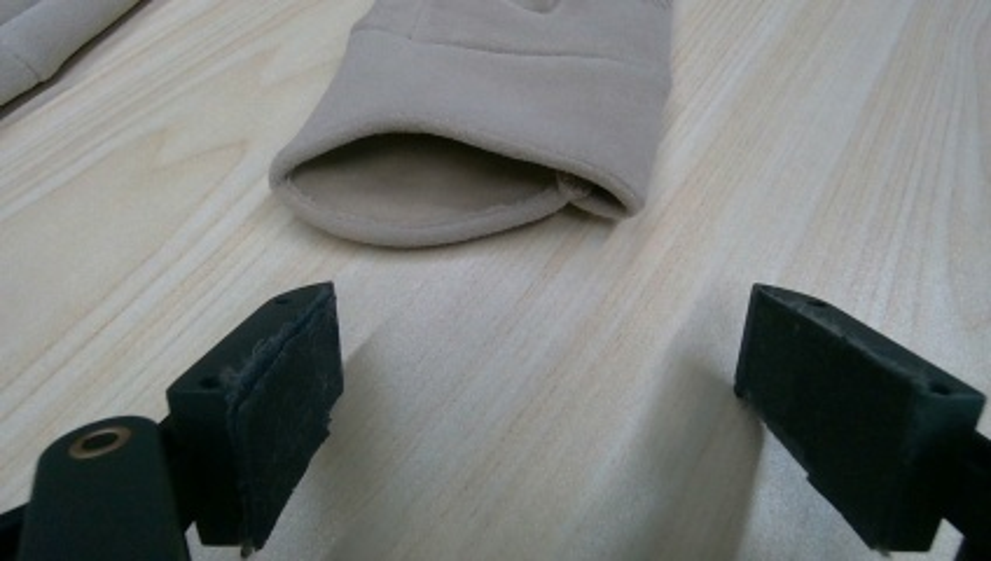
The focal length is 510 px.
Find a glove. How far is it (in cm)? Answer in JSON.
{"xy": [482, 122], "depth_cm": 11.2}
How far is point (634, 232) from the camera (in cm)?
12.2
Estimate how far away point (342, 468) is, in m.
0.096
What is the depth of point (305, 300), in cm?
8.2
